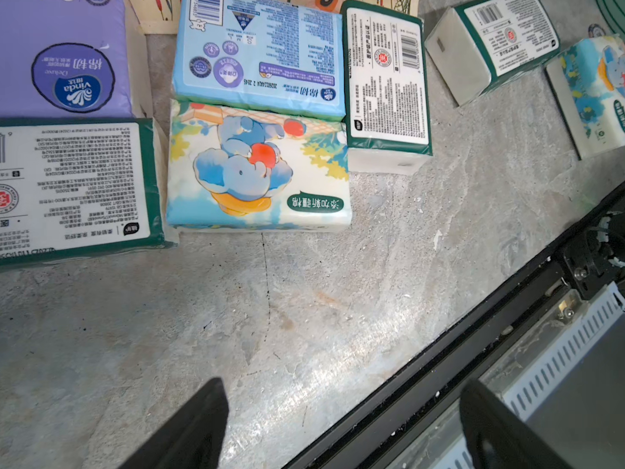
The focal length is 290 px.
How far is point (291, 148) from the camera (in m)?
0.235
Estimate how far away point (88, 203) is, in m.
0.189
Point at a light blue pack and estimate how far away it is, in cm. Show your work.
Location: (258, 56)
Edges: (177, 39), (342, 60)
Size in pixels = sqrt((342 - 177)^2 + (60 - 39)^2) = 166 px
Actual size: about 13.2 cm
Depth = focal length * actual size / size in pixels = 290 * 13.2 / 166 = 23.1 cm
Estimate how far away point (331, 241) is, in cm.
29.2
